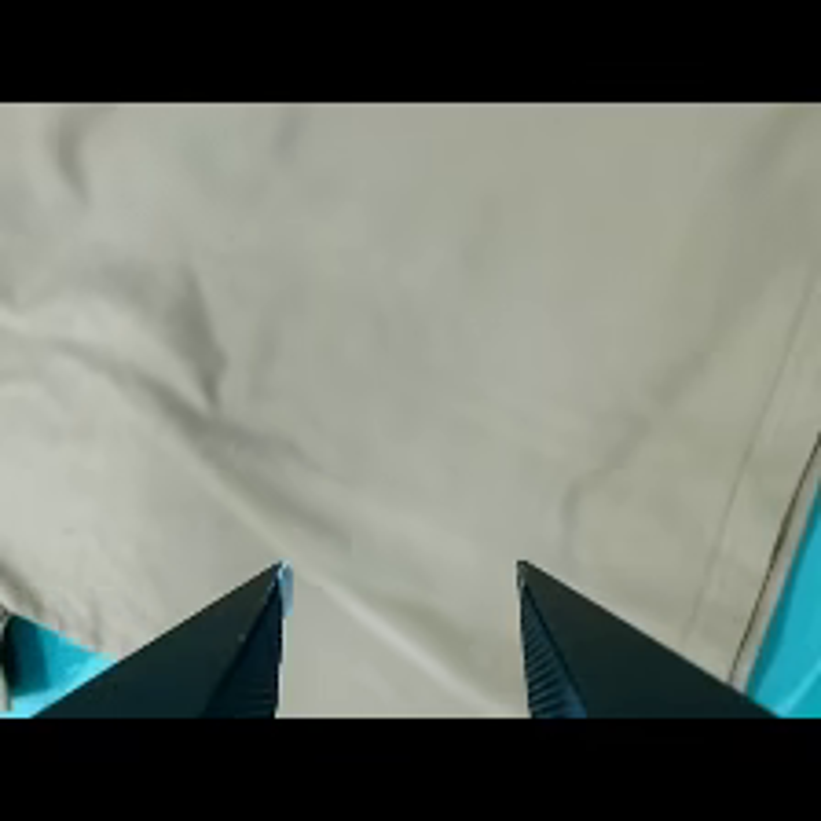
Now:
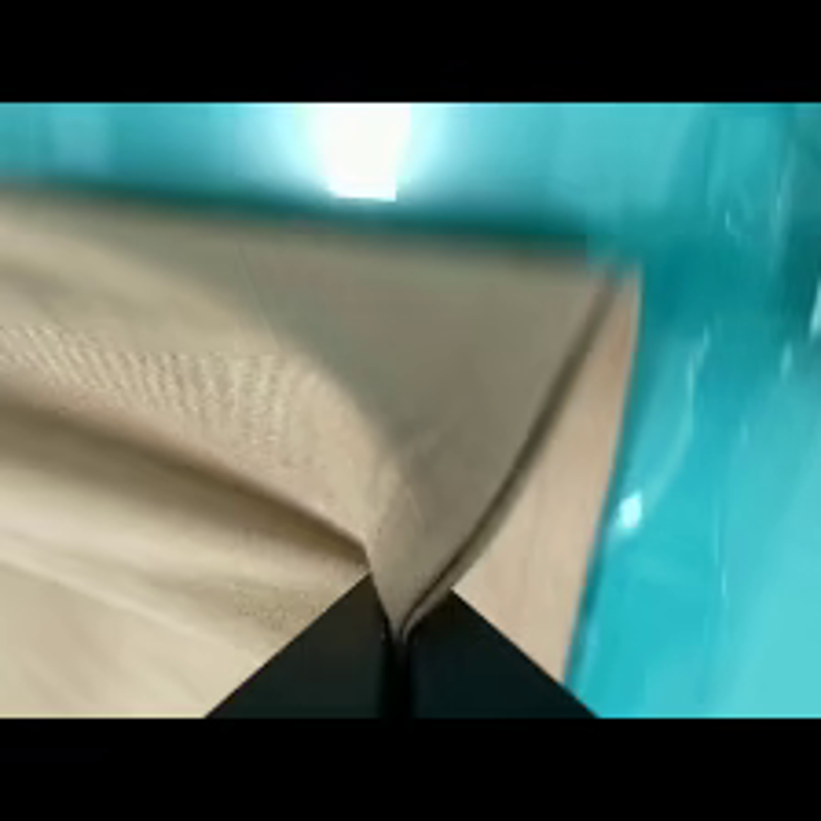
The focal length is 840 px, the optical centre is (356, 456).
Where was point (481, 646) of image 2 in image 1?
on the gripper
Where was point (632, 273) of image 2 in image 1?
out of view
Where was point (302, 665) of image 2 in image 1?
on the gripper
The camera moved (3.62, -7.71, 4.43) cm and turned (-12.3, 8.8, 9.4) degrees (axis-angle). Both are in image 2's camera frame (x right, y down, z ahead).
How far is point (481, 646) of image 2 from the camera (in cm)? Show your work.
Same point in image 1: it moves with the camera, so can't triangulate
Depth ≈ 12.6 cm
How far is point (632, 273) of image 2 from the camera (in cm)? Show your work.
Same point in image 1: out of view, so can't triangulate
Depth ≈ 20.6 cm
